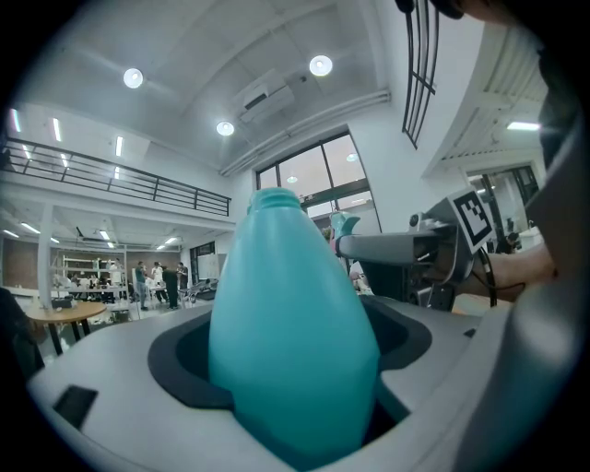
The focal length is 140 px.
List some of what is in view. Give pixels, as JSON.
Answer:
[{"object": "smooth teal plastic spray bottle", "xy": [292, 342]}]

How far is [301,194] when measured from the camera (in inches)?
160.26
